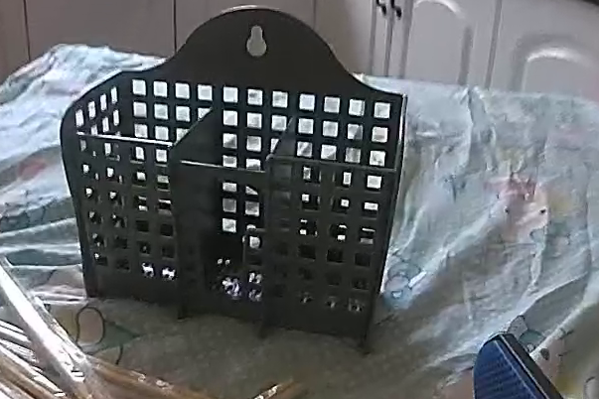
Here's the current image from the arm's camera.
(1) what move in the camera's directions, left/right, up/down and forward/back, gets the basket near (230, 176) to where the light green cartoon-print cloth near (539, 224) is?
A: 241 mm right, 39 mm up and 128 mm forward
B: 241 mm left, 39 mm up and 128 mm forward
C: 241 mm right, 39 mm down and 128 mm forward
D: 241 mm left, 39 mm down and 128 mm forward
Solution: C
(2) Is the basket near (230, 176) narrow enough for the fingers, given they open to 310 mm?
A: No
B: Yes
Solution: B
